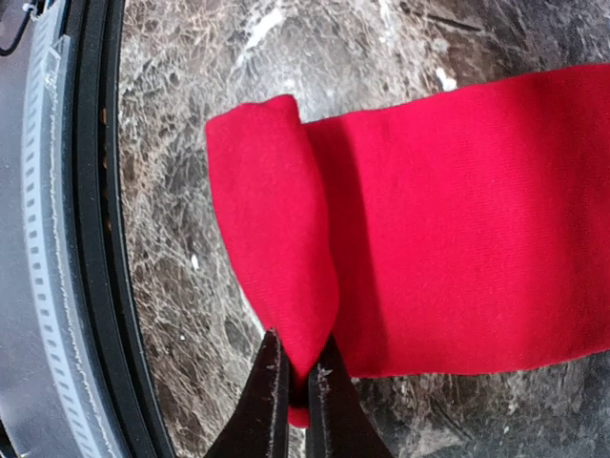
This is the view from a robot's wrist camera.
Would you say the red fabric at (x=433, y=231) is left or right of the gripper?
Right

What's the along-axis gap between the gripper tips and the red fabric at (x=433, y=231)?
16 mm

